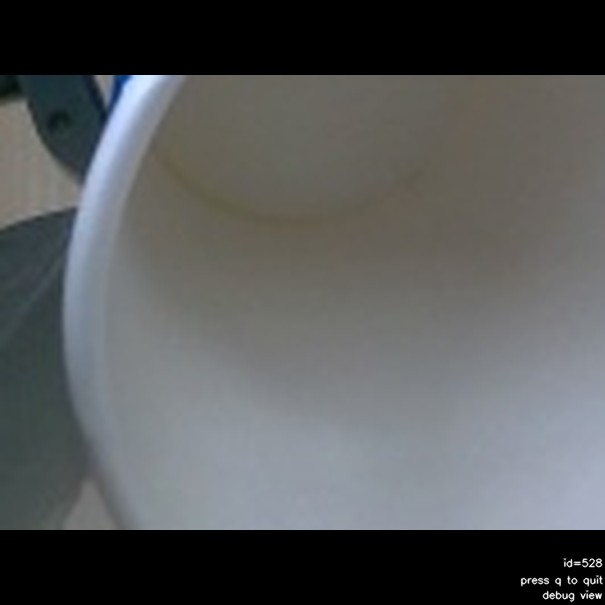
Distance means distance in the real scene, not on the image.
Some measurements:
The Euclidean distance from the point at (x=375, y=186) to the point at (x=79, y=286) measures 8 cm.
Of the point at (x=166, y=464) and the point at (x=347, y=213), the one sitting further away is the point at (x=347, y=213).
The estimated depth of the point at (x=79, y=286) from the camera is 7 cm.
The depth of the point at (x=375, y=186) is 14 cm.
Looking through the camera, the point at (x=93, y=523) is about 23 cm away.
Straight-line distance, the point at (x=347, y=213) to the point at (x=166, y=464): 6 cm.
